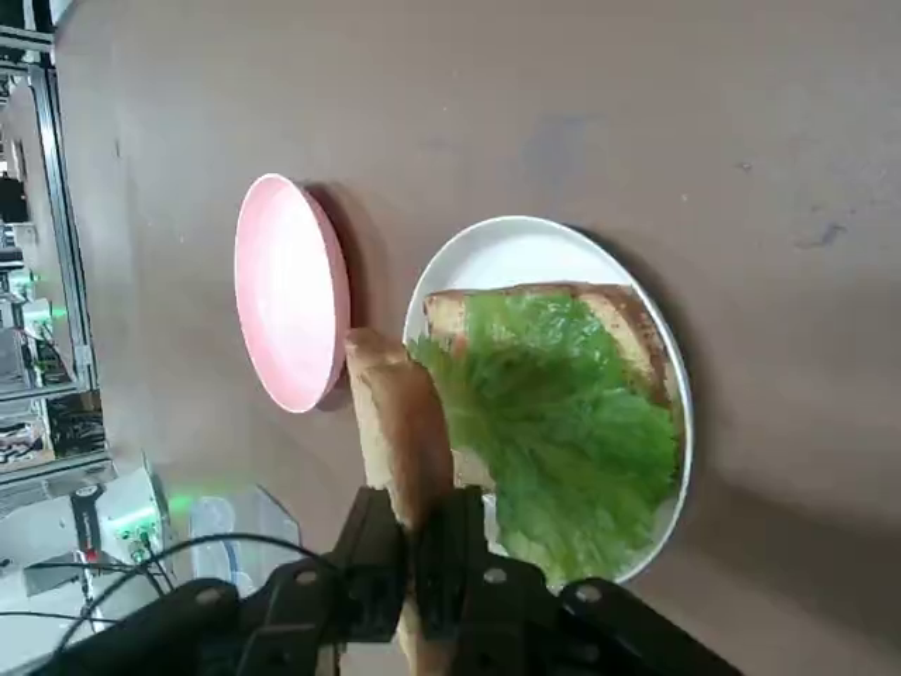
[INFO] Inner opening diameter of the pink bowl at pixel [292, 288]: 19.4 cm
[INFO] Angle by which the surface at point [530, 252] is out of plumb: 81 degrees
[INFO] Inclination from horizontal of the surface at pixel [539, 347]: 16 degrees
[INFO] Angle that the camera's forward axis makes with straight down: 51 degrees
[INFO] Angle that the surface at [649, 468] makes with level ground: 29 degrees
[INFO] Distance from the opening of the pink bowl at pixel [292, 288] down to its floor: 2.2 cm
